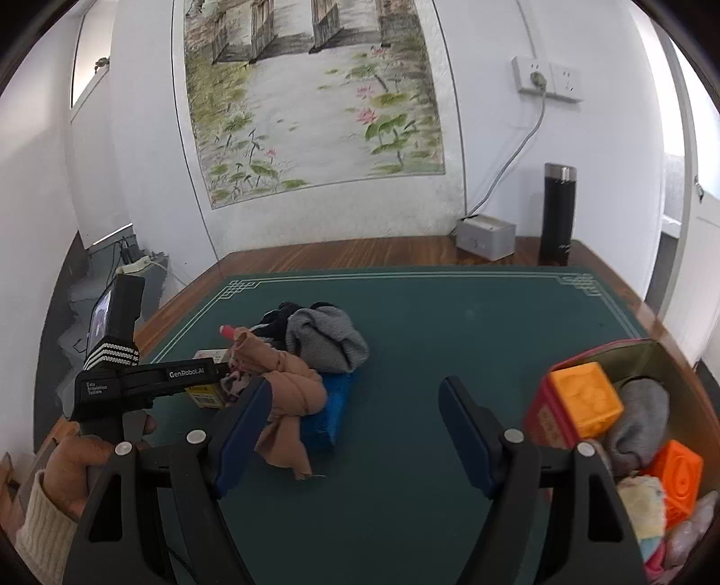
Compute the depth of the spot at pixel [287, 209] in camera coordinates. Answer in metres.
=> ~0.664 m
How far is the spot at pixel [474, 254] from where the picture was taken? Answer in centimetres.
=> ~49.9 cm
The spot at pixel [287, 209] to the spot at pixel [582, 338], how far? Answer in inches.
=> ~26.7 in
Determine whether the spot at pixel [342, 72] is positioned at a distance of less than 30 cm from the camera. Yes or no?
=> no
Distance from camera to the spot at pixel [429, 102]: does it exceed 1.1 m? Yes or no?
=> no
